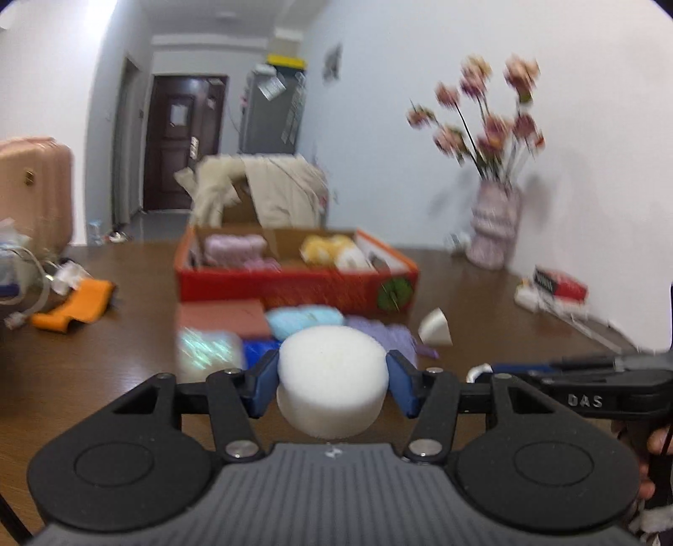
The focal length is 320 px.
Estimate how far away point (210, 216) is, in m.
1.078
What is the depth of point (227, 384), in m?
0.092
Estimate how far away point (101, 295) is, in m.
0.337
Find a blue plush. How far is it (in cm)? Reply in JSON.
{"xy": [286, 321], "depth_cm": 33.5}
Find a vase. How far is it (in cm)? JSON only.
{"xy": [499, 203], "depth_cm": 71.9}
